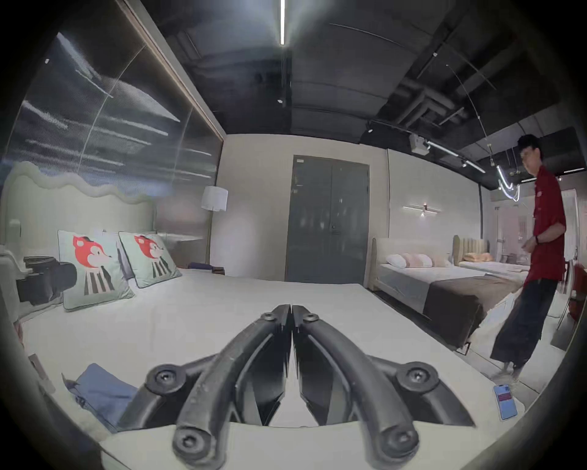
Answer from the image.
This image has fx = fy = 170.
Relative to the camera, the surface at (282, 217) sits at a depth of 292.1 cm.
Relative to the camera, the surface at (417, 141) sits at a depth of 276.8 cm.
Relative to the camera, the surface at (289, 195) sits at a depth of 292.6 cm.
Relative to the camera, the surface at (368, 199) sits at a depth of 294.6 cm.
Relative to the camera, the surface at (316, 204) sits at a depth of 293.6 cm.
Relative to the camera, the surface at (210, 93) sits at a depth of 248.2 cm.
